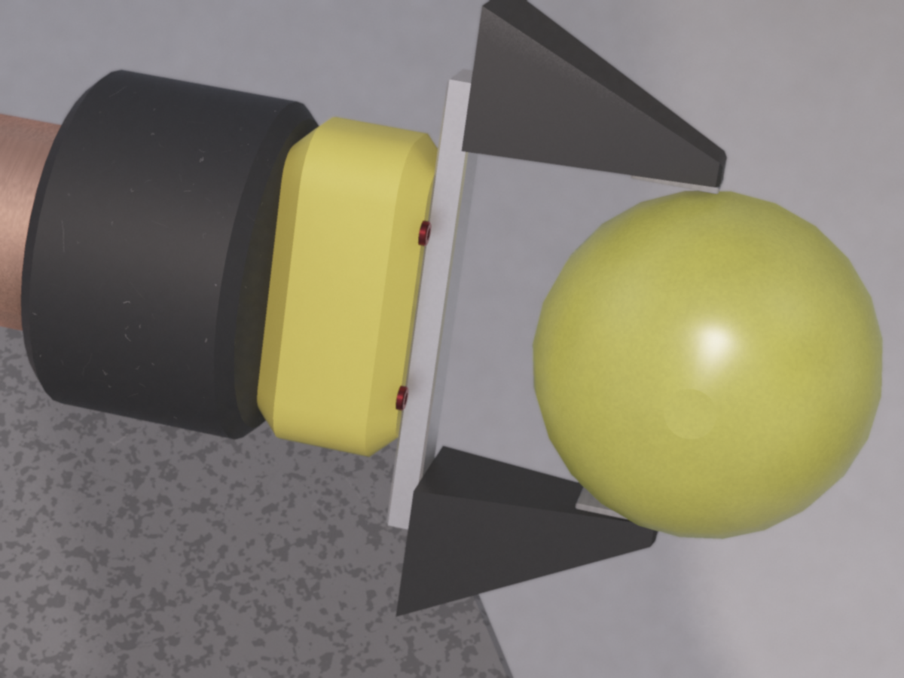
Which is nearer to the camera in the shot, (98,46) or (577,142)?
(577,142)

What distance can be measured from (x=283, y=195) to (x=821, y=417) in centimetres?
11.2

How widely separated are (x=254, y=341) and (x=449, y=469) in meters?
0.050

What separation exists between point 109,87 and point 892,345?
135.1cm

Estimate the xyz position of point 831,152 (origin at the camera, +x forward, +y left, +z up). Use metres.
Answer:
(1.810, -0.322, 0.158)

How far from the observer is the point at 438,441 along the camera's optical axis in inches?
64.80

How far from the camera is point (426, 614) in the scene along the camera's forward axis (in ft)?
1.810

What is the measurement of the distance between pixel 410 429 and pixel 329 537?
0.142 meters

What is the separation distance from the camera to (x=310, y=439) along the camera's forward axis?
427 millimetres

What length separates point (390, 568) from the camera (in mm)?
559

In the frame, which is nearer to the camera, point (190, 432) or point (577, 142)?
point (577, 142)

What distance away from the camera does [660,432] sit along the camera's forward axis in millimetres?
386

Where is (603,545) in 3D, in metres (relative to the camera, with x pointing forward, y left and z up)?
(0.425, -0.030, -0.041)

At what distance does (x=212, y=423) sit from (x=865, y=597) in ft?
4.018

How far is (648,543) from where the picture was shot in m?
0.425

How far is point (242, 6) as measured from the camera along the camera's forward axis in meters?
1.891

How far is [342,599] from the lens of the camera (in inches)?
21.80

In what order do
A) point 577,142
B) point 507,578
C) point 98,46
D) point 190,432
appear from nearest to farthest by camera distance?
point 577,142 < point 507,578 < point 190,432 < point 98,46

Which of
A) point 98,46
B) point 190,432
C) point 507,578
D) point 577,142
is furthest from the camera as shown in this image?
point 98,46

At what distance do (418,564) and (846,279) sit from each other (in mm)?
103

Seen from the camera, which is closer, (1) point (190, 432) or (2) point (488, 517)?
(2) point (488, 517)

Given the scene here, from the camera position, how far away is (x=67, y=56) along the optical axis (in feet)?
6.087

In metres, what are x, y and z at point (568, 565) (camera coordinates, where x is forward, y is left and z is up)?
(0.427, -0.023, -0.045)
